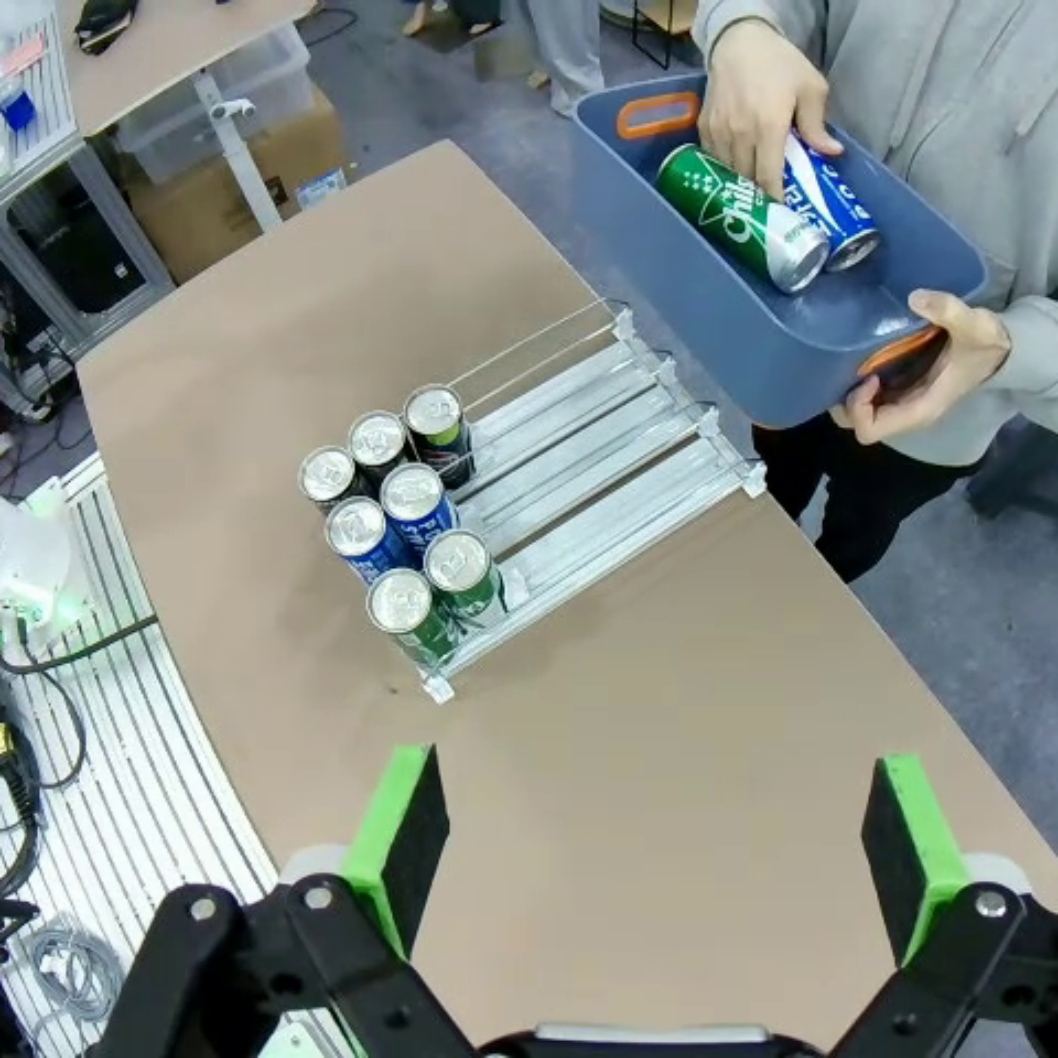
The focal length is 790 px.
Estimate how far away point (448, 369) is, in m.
0.83
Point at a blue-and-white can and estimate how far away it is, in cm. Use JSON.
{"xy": [816, 192], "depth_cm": 53.0}
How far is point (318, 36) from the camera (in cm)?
240.3
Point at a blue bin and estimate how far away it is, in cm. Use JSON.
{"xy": [787, 353], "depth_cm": 46.5}
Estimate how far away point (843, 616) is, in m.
0.74
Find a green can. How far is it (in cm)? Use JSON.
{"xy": [759, 230], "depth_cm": 52.2}
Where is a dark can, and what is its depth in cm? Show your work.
Location: (439, 430)
Endpoints: (416, 446), (468, 427)
Apparent span = √((468 - 416)² + (446 - 427)²) = 55 px
Real span ≈ 5.0 cm
Depth = focal length × real span / apparent span = 790 × 5.0 / 55 = 71.8 cm
